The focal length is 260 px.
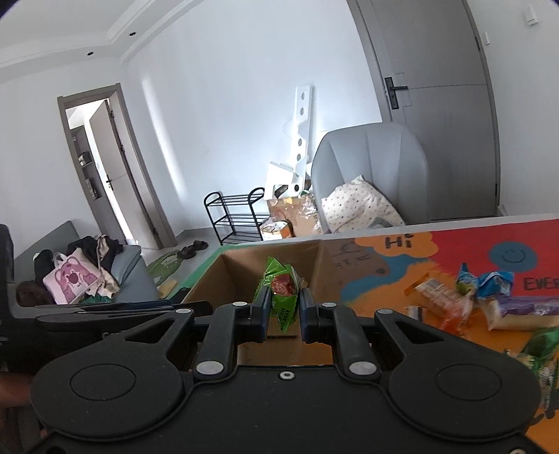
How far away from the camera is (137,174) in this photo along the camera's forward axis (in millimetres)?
2573

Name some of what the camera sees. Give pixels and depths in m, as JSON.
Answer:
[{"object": "crinkly green snack packet", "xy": [281, 297], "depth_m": 0.132}]

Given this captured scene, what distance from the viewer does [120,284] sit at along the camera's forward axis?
4.559ft

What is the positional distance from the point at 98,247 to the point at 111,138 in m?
1.694

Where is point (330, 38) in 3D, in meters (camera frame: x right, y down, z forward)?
(0.314, -1.387, 1.487)

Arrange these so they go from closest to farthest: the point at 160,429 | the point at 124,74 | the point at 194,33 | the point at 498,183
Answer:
the point at 160,429 < the point at 498,183 < the point at 194,33 < the point at 124,74

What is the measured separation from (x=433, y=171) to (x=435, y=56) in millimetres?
864

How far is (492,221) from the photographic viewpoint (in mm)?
406

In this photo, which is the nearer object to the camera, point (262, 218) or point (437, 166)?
point (437, 166)

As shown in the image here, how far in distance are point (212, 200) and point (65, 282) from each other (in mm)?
1579

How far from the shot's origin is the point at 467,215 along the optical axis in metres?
1.701

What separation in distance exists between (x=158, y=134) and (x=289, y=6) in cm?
189.4

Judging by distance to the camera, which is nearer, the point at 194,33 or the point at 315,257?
the point at 315,257

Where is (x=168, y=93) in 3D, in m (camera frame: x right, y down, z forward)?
(-1.210, -1.392, 2.190)

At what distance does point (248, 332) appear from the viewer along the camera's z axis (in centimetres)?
9.5

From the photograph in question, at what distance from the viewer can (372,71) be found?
4.913ft

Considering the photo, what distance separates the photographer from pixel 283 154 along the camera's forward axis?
6.795ft

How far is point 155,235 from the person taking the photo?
2907 millimetres
